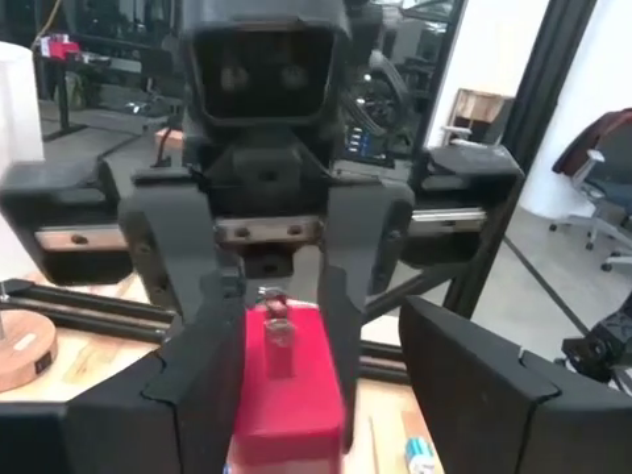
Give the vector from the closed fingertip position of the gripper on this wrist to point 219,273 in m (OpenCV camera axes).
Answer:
(-0.034, -0.009, 0.025)

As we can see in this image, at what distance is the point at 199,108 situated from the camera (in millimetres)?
147

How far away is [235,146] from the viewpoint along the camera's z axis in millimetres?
153

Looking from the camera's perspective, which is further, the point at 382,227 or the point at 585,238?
the point at 585,238

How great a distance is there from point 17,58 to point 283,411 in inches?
19.17

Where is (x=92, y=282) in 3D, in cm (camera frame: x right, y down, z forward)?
(-9.5, 1.9, 17.5)

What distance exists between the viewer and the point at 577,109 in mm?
3933

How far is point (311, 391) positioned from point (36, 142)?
1.671 ft

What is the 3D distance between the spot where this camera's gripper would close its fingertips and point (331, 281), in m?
0.026

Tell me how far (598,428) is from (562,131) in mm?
4649

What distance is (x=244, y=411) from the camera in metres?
0.095

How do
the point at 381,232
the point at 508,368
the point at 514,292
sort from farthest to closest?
the point at 514,292 > the point at 381,232 > the point at 508,368

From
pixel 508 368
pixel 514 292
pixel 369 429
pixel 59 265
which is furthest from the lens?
pixel 514 292

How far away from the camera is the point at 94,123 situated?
4573 mm

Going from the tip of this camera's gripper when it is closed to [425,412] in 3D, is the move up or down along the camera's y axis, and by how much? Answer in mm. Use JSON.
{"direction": "down", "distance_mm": 18}

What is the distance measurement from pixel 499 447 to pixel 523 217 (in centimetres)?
494.9

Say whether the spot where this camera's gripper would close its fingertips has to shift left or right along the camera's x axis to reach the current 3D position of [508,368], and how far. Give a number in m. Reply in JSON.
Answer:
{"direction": "right", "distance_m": 0.027}

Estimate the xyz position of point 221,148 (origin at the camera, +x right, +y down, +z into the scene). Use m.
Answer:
(-0.035, -0.032, 0.154)

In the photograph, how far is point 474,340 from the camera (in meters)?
0.080

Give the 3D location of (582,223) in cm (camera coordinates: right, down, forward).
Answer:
(258.4, -13.3, 429.2)

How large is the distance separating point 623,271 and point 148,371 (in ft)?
14.380

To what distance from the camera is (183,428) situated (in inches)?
2.32

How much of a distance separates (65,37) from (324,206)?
194.23 inches

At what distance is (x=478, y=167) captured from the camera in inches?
6.13

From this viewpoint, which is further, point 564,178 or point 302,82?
point 564,178

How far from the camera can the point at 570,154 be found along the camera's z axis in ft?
13.381

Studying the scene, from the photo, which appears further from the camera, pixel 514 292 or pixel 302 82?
pixel 514 292
